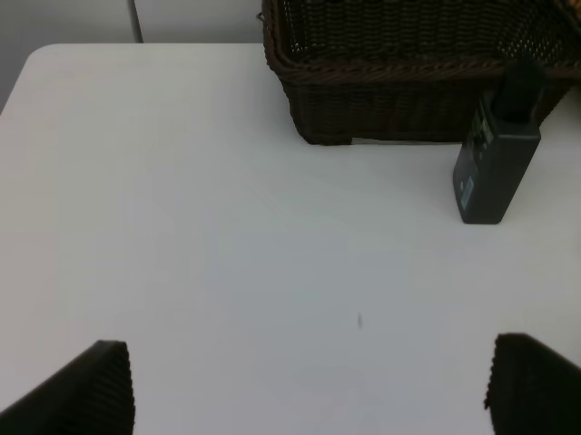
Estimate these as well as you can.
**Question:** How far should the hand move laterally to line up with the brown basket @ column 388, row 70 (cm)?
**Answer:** 7.5 cm right

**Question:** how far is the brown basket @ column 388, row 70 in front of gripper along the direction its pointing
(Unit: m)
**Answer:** 0.365 m

